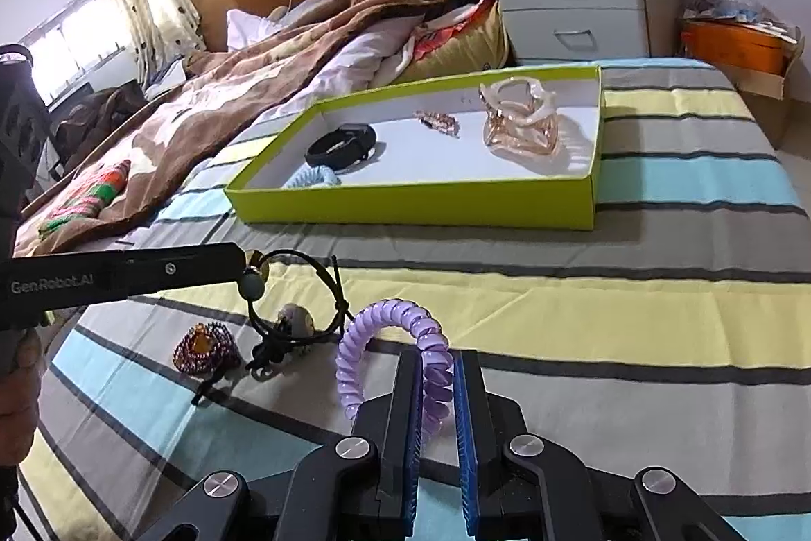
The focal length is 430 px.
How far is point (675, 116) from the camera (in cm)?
26.5
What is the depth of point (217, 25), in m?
2.044
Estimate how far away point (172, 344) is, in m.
0.250
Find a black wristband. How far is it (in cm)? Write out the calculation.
Pixel: (350, 143)
Endpoints: (306, 162), (375, 133)
Span in pixels = sqrt((375 - 306)**2 + (162 - 133)**2) = 75 px
Real span ~ 6.2 cm
Depth = focal length * real span / span in pixels = 430 * 6.2 / 75 = 35.5 cm
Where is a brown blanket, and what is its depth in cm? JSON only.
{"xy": [188, 124], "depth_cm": 83.8}
